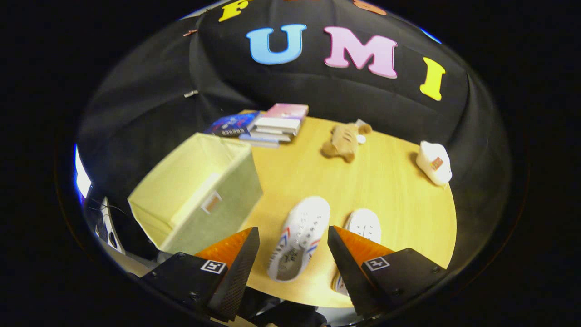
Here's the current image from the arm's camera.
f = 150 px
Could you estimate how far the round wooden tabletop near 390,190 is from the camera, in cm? 37.4 cm
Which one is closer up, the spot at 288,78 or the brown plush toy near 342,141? The brown plush toy near 342,141
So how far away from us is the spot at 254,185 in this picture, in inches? 13.1 in
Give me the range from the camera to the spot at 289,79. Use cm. 65.4 cm
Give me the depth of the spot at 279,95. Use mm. 754 mm
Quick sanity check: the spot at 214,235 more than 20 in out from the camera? No
